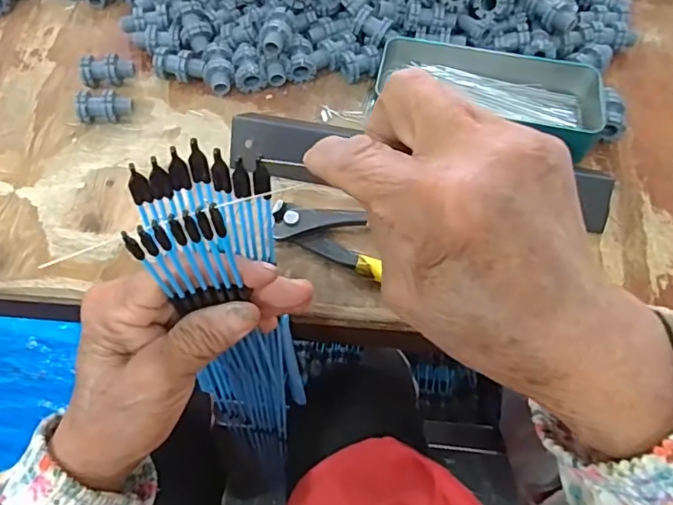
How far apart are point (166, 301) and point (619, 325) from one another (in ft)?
0.599

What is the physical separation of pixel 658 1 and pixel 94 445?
1.770 ft

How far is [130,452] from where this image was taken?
0.805 ft

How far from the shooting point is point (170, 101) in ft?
1.293

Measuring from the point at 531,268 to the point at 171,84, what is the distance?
0.333 metres

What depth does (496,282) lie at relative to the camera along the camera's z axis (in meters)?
0.157

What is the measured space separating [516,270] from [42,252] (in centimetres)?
30.0

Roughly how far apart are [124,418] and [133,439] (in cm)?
1.2

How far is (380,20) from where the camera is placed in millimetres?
385

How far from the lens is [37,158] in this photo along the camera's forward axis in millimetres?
370

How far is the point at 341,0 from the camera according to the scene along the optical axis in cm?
40.4

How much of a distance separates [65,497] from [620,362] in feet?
0.750

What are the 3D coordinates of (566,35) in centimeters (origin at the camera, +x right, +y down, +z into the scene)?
(18.1, -17.2, 40.3)

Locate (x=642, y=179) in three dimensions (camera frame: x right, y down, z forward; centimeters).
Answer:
(21.2, -5.3, 36.8)

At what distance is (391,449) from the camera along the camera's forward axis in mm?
403

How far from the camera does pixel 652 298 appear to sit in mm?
330

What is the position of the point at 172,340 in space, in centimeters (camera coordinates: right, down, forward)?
(-7.4, 3.8, 24.5)

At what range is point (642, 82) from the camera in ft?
1.337
